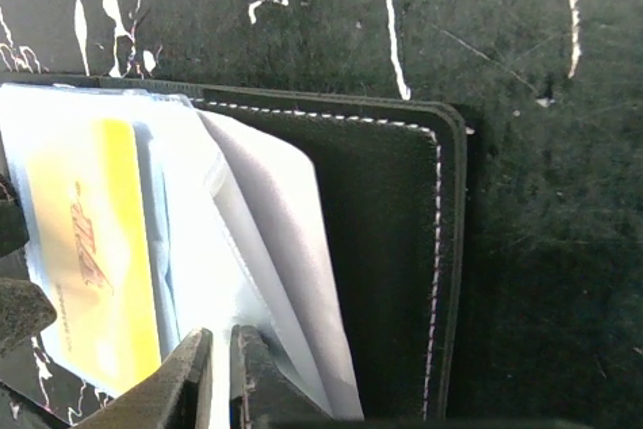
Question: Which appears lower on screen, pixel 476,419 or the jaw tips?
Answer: pixel 476,419

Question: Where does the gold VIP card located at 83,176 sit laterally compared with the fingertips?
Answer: 1.4 in left

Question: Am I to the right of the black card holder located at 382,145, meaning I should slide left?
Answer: no

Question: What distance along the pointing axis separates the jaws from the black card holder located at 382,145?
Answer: ~0.3 in

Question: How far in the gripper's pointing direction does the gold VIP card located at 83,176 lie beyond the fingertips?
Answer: ~1.6 in

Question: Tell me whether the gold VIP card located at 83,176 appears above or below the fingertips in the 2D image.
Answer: above

